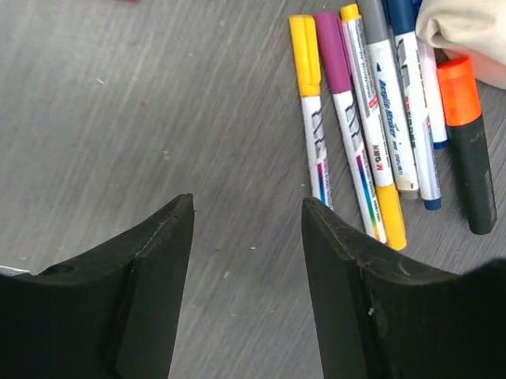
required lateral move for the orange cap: Right
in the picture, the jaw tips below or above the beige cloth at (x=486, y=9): Below
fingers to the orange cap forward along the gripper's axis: 6.6 cm
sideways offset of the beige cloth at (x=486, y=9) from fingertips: 10.5 cm right
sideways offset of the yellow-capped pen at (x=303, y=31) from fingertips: 2.8 cm right
